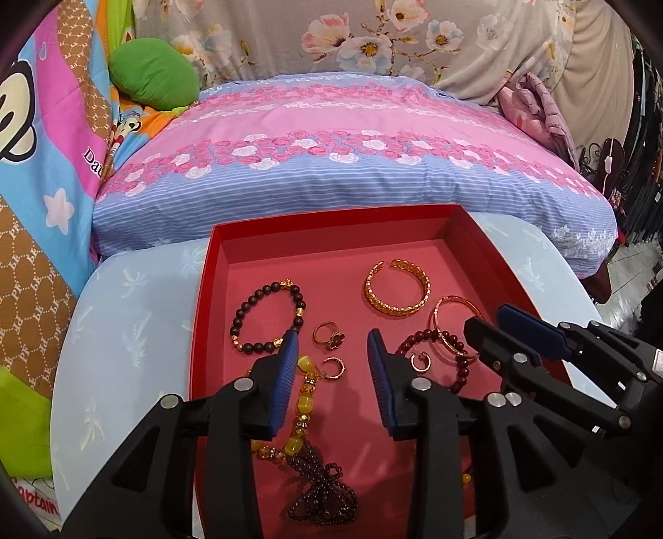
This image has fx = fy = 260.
### Which would the camera see as farther away: the red tray at pixel 207,291 or the gold cuff at pixel 398,295?
the gold cuff

### what is distance of the spot at pixel 171,139 to the camera
[centimetres] No need to be exact.
38 cm

### Along the viewing direction, how far away is the spot at pixel 474,109, in centimetres? No need to be exact.
74 cm

